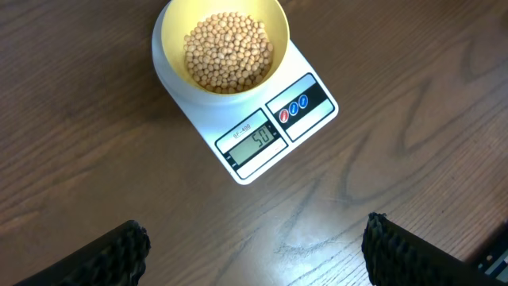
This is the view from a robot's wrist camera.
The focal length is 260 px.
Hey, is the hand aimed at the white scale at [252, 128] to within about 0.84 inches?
nope
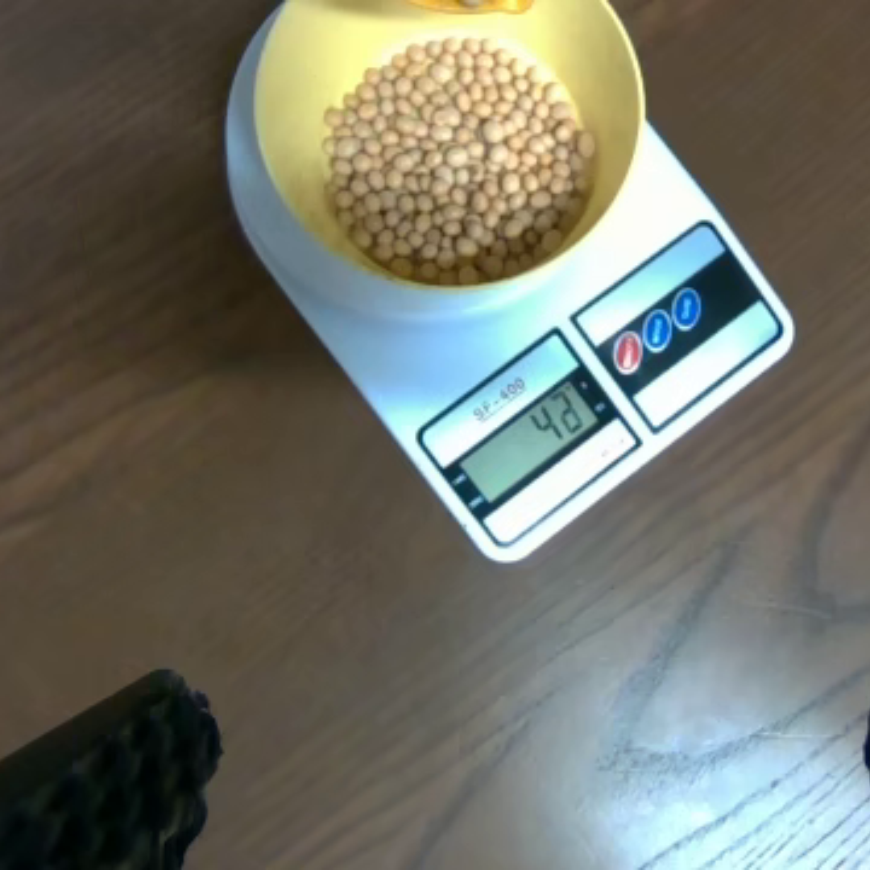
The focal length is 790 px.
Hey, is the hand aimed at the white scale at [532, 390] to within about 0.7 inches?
nope
